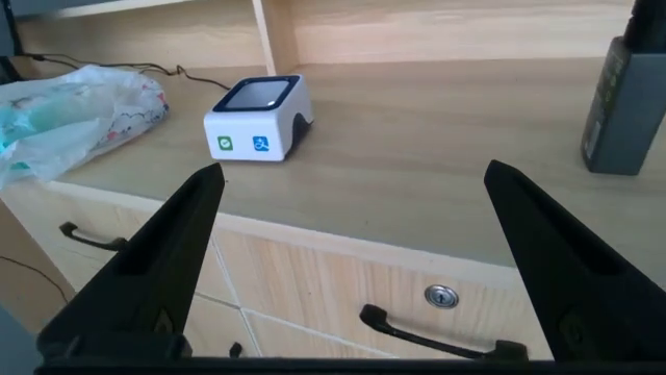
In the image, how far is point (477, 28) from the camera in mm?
587

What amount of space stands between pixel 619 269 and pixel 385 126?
0.378 meters

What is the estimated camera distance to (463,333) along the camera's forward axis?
0.934 ft

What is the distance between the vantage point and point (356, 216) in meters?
0.298

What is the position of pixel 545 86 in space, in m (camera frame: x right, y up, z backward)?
(0.300, 0.143, -0.475)

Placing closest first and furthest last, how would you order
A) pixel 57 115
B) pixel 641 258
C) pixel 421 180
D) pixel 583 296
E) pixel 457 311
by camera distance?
pixel 583 296 → pixel 641 258 → pixel 457 311 → pixel 421 180 → pixel 57 115

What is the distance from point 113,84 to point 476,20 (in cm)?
63.8

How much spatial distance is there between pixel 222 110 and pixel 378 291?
264 mm

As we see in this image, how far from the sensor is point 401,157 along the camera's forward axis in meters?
0.368

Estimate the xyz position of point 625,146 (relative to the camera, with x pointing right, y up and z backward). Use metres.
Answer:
(0.243, 0.035, -0.280)

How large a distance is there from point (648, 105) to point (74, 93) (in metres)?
0.707

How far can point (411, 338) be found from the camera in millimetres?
296

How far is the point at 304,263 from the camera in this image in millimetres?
317

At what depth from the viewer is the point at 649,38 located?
9.73 inches

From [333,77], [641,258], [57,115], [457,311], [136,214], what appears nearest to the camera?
[641,258]

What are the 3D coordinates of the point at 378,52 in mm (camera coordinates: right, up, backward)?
(92, 274, -684)

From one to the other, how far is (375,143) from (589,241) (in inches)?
13.04

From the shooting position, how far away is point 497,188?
0.359ft

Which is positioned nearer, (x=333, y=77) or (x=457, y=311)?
(x=457, y=311)

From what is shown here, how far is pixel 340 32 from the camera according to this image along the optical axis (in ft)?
2.266

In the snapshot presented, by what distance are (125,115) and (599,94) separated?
569 millimetres

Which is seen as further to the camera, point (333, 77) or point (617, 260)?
point (333, 77)
